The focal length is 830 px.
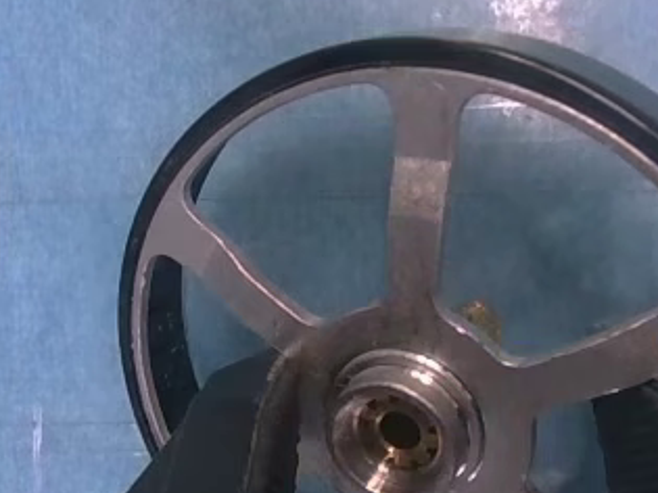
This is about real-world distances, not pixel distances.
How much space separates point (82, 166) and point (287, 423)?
0.208 feet

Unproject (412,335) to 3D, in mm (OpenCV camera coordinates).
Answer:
(9, 10, 92)

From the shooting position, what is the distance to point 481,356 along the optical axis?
90 mm

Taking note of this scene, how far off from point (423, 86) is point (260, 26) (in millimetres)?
43

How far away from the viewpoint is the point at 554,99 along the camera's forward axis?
3.31 inches

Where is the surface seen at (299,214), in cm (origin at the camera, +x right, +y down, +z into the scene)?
(-0.4, -0.5, 12.3)

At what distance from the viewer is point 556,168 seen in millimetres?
116

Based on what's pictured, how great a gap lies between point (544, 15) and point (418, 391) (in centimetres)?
5.9

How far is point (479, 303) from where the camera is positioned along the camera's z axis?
0.380ft

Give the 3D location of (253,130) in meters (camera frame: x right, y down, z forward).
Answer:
(-0.011, -0.017, 0.123)

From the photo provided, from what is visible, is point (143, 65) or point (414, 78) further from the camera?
point (143, 65)

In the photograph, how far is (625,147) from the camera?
0.085 meters

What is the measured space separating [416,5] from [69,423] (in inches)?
3.33

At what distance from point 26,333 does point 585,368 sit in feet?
0.291

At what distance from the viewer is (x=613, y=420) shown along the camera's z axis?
9.2cm

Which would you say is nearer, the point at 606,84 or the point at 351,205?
the point at 606,84

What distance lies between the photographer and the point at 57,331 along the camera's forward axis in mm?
131

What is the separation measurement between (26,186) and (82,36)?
25 mm

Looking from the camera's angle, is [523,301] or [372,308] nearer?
[372,308]

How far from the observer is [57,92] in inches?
5.04

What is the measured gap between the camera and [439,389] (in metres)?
0.091
